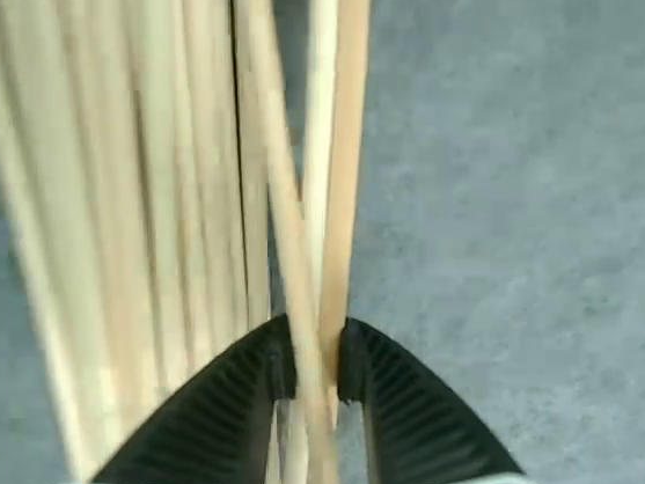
**Question:** Which is closer: the point at (241,461), the point at (451,92)?
**Answer:** the point at (241,461)

**Question:** Which object lies further away from the lens, the point at (299,446) or the point at (166,479)?
**Answer:** the point at (299,446)

**Question:** What is the range offset of the point at (6,411) behind the point at (256,351)?
**Answer:** 0.03 meters

